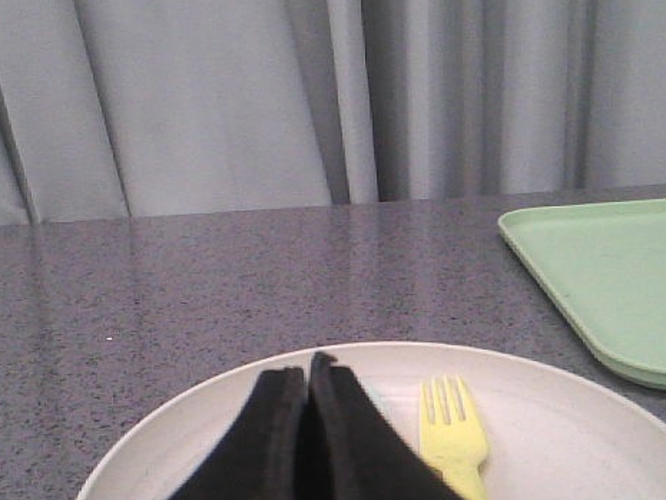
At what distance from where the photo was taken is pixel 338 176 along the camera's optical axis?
0.670m

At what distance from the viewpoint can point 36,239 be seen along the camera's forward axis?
24.25 inches

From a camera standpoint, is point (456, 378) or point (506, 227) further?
point (506, 227)

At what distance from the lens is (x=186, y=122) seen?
0.640m

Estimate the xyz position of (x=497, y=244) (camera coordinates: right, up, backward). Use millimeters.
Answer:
(121, 4, -523)

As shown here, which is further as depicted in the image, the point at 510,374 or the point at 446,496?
the point at 510,374

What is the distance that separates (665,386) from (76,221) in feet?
1.749

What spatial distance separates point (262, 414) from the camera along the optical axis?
99 millimetres

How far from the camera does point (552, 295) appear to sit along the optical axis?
0.401 m

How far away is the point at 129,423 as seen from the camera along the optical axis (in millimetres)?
319

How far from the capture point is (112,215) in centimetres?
66.7

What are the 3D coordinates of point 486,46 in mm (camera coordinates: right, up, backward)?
(138, 183, -642)

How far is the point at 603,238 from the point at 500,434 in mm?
274

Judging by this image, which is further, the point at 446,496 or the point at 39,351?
the point at 39,351

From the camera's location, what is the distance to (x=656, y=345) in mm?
355

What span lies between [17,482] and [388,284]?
0.256 metres

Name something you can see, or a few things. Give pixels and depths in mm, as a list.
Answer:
- pale-yellow fork (453, 433): 280 mm
- pale plate (590, 470): 259 mm

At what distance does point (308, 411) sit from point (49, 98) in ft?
1.938
